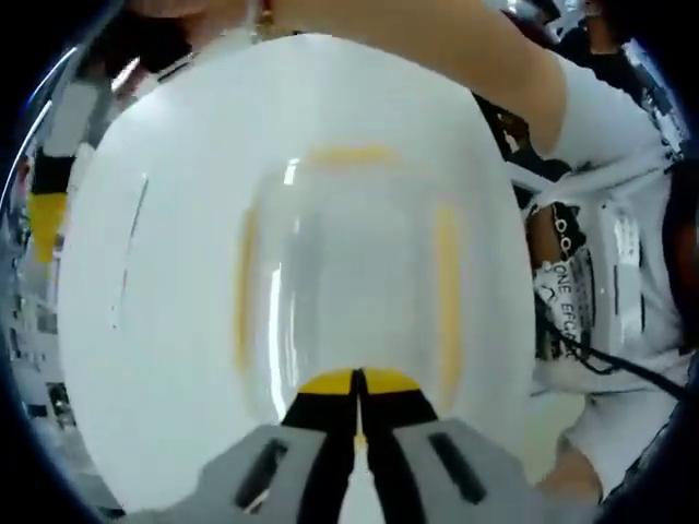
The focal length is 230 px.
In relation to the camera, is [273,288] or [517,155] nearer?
[273,288]

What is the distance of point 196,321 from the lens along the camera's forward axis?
206 millimetres

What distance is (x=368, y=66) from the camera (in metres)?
0.296

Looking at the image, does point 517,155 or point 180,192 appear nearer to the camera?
point 180,192

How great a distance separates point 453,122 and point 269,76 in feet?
1.092

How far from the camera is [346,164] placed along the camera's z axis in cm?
24.4

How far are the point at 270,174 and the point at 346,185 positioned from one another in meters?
0.093

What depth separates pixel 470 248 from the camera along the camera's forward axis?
220mm

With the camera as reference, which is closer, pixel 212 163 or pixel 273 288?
pixel 273 288

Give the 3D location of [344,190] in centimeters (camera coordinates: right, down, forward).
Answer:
(-1.2, -7.6, 23.6)

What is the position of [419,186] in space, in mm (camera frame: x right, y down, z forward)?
(70, -83, 236)

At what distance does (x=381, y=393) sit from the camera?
0.078 meters

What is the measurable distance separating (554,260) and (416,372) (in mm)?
214

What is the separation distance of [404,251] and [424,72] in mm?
345

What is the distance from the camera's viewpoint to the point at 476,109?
0.271m

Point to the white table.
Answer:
(142,360)

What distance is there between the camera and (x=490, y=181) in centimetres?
23.9

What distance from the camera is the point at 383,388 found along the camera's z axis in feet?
0.271

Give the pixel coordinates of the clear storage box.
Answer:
[350,284]
